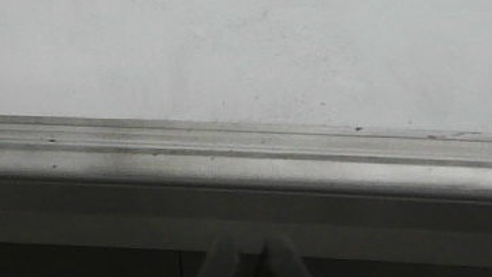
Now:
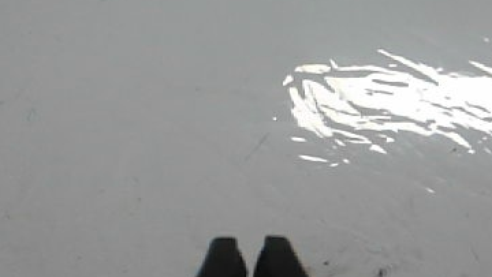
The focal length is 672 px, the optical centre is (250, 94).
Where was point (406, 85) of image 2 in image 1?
out of view
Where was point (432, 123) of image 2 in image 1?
out of view
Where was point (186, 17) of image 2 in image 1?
out of view
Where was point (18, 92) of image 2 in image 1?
out of view
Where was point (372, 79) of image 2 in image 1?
out of view
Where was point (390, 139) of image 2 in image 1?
out of view
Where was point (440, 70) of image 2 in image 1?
out of view
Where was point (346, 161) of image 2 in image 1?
out of view
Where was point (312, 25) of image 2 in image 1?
out of view
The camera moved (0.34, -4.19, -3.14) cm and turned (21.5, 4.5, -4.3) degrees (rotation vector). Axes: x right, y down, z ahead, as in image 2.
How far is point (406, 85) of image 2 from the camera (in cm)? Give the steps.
Match in image 1: out of view, so can't triangulate
Depth by eye ≈ 29.8 cm
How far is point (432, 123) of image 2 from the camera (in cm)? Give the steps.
Match in image 1: out of view, so can't triangulate
Depth by eye ≈ 28.9 cm
